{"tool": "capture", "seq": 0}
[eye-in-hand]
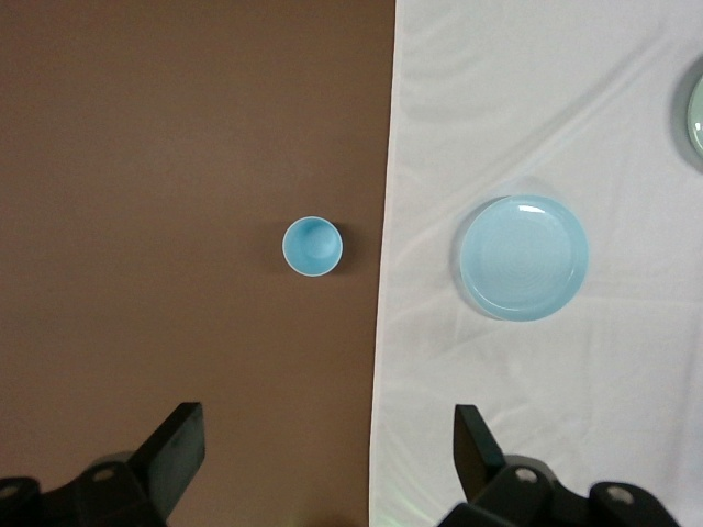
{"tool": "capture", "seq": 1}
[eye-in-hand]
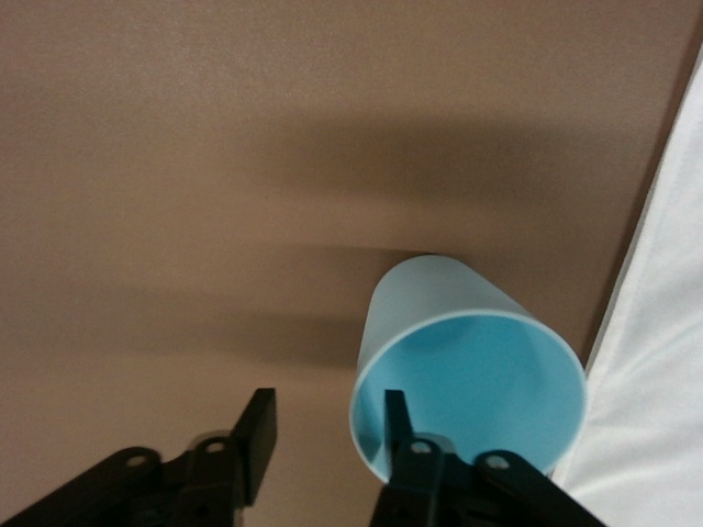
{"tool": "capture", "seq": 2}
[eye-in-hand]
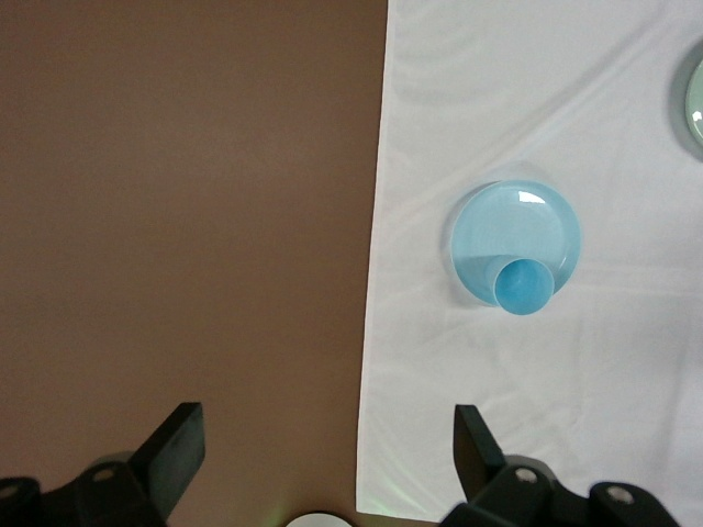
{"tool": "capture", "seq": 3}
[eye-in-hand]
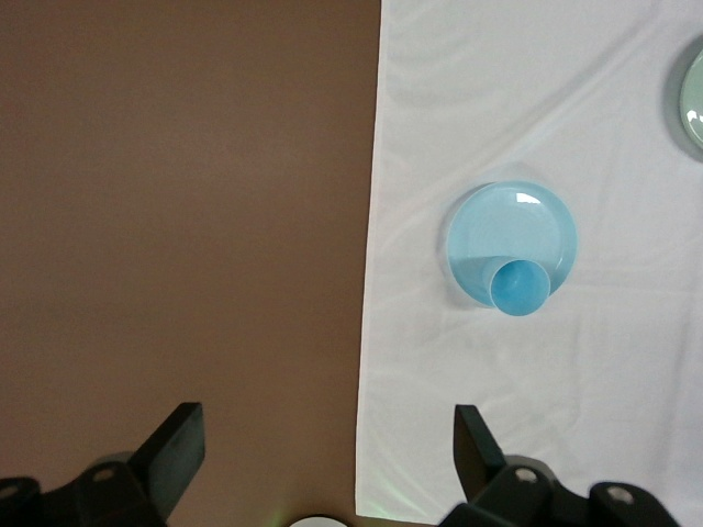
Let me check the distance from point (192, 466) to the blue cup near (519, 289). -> Point (192, 466) and the blue cup near (519, 289) are 52.8 cm apart.
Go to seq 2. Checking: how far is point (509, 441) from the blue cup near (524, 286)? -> The vector from point (509, 441) to the blue cup near (524, 286) has a length of 26.5 cm.
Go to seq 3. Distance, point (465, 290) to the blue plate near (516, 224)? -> Taking depth into account, point (465, 290) and the blue plate near (516, 224) are 12.0 cm apart.
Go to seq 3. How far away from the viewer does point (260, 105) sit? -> The camera is separated from point (260, 105) by 60.2 cm.
